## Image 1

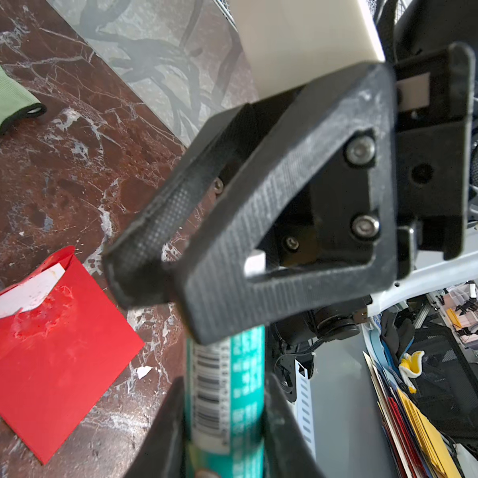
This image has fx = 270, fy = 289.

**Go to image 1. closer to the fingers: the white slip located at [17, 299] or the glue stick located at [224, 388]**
glue stick

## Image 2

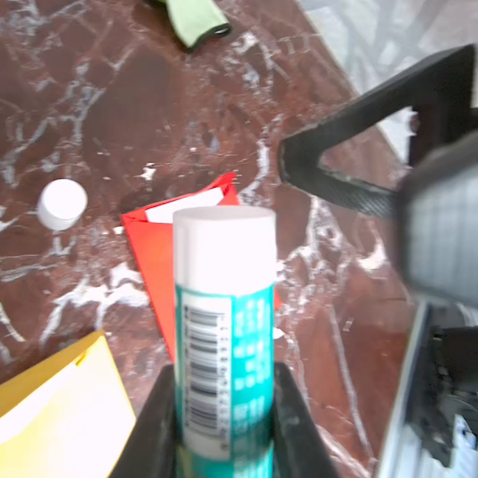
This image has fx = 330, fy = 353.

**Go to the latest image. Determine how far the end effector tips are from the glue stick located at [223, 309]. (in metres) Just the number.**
0.042

